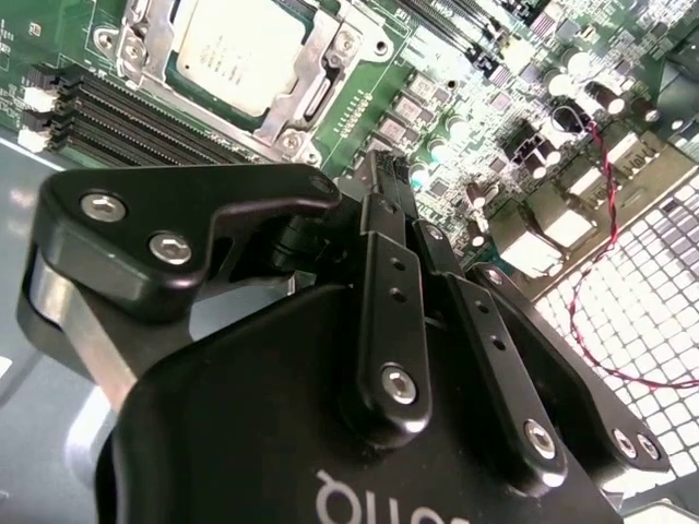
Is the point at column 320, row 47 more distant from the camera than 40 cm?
No.
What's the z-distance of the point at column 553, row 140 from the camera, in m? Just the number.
0.190
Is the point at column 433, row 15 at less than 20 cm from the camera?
Yes.
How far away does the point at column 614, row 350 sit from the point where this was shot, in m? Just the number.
0.157
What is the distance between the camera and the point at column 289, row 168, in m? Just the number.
0.118
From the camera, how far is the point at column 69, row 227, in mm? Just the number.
67
